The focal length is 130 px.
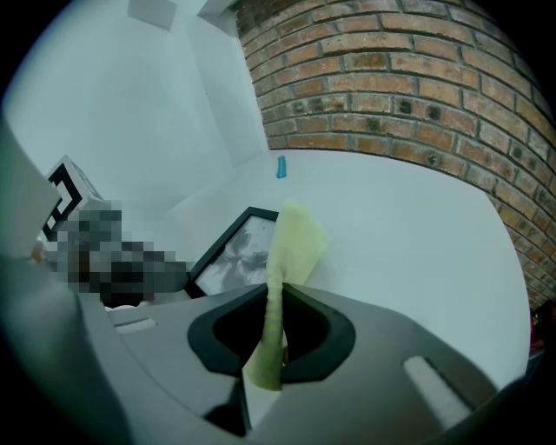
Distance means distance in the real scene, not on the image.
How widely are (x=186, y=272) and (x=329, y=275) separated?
0.520 ft

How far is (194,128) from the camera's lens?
0.325 m

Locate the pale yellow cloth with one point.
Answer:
[296, 238]

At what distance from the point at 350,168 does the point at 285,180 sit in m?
0.159

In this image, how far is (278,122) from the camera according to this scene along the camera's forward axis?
0.437m

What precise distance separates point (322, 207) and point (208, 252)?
180 millimetres

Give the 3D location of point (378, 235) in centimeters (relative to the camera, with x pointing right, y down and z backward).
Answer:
(12.4, 1.8, -13.5)

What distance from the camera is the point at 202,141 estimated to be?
36.2cm

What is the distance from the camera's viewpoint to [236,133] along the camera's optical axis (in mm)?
434

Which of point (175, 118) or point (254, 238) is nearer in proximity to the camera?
point (254, 238)

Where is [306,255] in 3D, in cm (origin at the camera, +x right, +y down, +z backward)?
(3.1, 3.6, -13.1)

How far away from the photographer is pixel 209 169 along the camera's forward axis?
413mm

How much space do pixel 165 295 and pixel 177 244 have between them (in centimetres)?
9.8

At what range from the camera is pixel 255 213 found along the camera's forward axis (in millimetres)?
200

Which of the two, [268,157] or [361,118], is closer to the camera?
[361,118]

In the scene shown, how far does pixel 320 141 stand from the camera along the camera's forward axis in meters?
0.395

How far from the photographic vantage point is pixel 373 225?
0.484ft

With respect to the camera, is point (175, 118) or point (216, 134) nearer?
point (175, 118)
